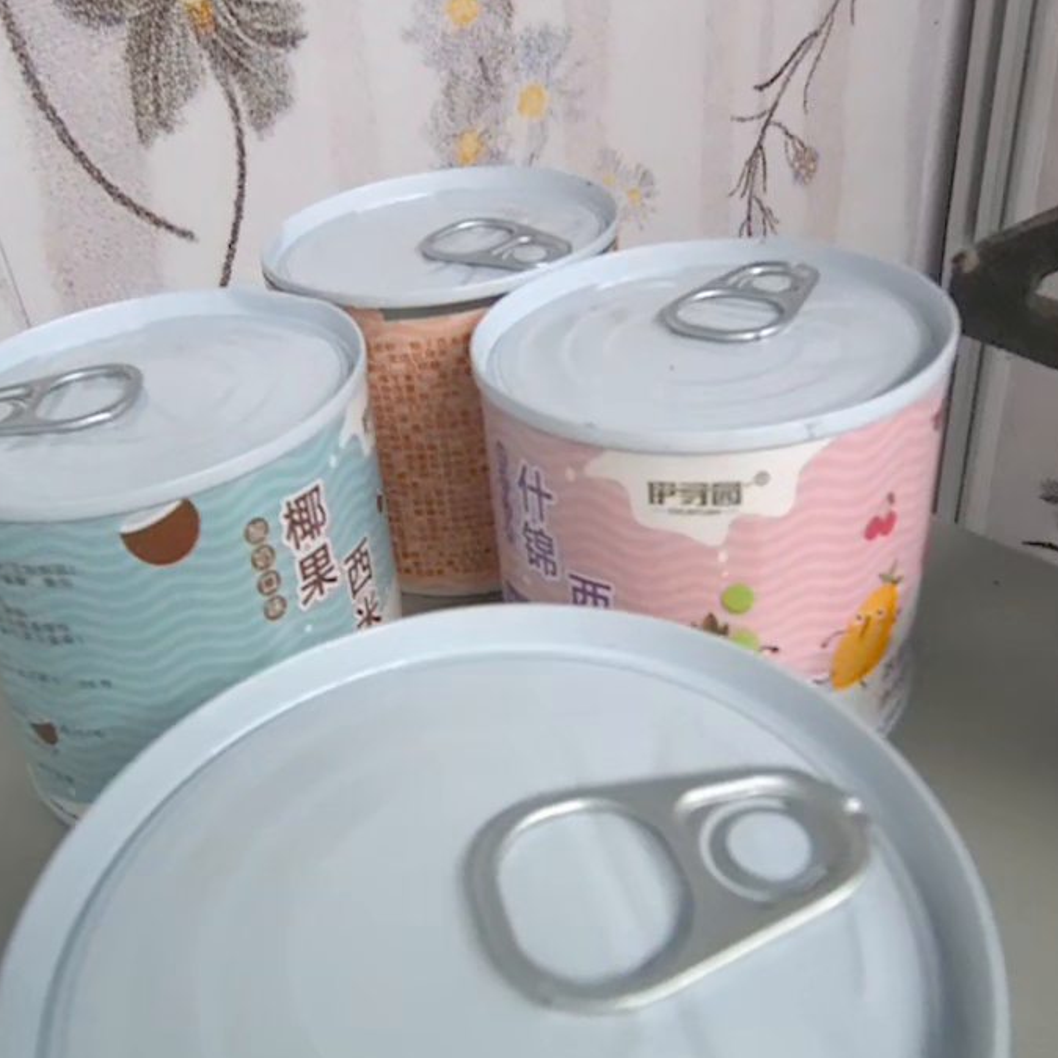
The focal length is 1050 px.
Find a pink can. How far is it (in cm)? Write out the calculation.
Pixel: (719, 386)
Edge pixels: (487, 436), (932, 499)
Span in pixels = sqrt((932 - 487)^2 + (499 - 436)^2) = 449 px
True span: about 6.5 cm
Depth = focal length * true span / span in pixels = 1050 * 6.5 / 449 = 15.2 cm
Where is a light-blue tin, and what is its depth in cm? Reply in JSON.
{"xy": [143, 465], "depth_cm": 15.1}
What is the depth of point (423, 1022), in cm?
7.4
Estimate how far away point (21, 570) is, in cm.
14.8
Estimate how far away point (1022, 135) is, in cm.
68.1
